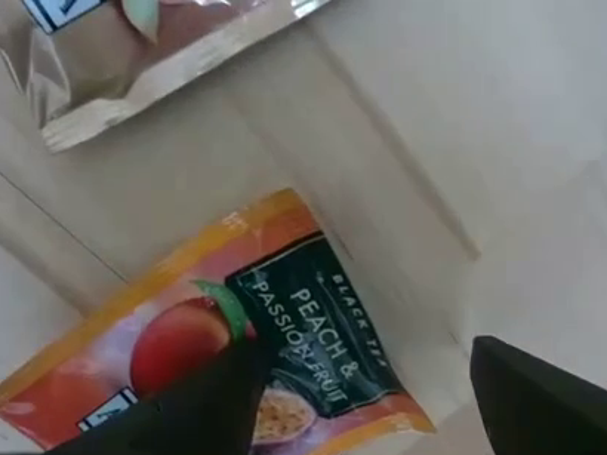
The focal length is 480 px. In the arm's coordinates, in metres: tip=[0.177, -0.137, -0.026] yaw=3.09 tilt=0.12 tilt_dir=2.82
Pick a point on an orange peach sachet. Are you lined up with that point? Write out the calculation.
Orange peach sachet: at (286, 334)
Spot straight below the gripper: (364, 349)
Offset right in the image ≈ -0.019 m
Offset up in the image ≈ 0.014 m
Image right, in the arm's axes = (cos(yaw), sin(yaw)) = (cos(3.09), sin(3.09)) = (-0.999, 0.052)
Image up, in the arm's axes = (-sin(yaw), cos(yaw)) = (-0.052, -0.999)
Move = offset right · image right + offset up · image up = -0.019 · (-0.999, 0.052) + 0.014 · (-0.052, -0.999) = (0.018, -0.015) m
New position = tip + move = (0.177, -0.137) + (0.018, -0.015) = (0.195, -0.152) m
Length of the move = √(0.018² + (-0.015)²) = 0.023 m
Lined up (within 0.02 m)? 0.023 ≥ 0.02, so no
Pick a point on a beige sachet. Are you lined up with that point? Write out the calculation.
Beige sachet: at (139, 60)
Spot straight below the gripper: (364, 349)
Offset right in the image ≈ -0.038 m
Offset up in the image ≈ 0.060 m
Image right, in the arm's axes = (cos(yaw), sin(yaw)) = (cos(3.09), sin(3.09)) = (-0.999, 0.052)
Image up, in the arm's axes = (-sin(yaw), cos(yaw)) = (-0.052, -0.999)
Move = offset right · image right + offset up · image up = -0.038 · (-0.999, 0.052) + 0.060 · (-0.052, -0.999) = (0.035, -0.062) m
New position = tip + move = (0.177, -0.137) + (0.035, -0.062) = (0.212, -0.199) m
Length of the move = √(0.035² + (-0.062)²) = 0.071 m
Lined up (within 0.02 m)? 0.071 ≥ 0.02, so no
